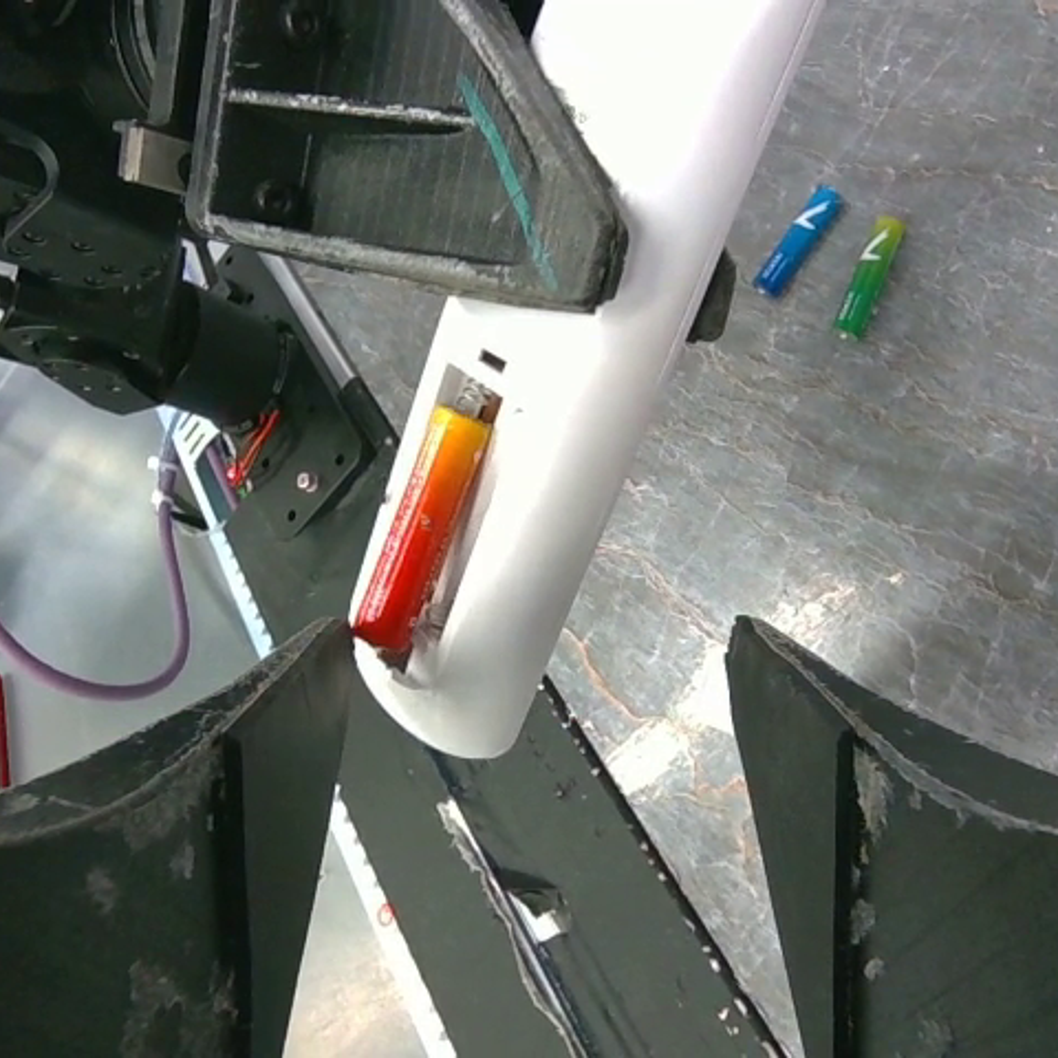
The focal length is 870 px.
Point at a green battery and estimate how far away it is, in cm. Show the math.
Position in the image: (869, 281)
Edges: (848, 335), (892, 217)
Apparent size = sqrt((892 - 848)**2 + (335 - 217)**2) = 126 px
Real size ~ 4.3 cm
Depth = focal length * real size / apparent size = 870 * 4.3 / 126 = 29.7 cm
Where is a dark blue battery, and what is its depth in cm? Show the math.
Position in the image: (810, 225)
Edges: (765, 291), (835, 190)
Apparent size = sqrt((835 - 765)**2 + (291 - 190)**2) = 123 px
Real size ~ 4.3 cm
Depth = focal length * real size / apparent size = 870 * 4.3 / 123 = 30.4 cm
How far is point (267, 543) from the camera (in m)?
0.45
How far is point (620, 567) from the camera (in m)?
0.34
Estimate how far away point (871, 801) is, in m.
0.08
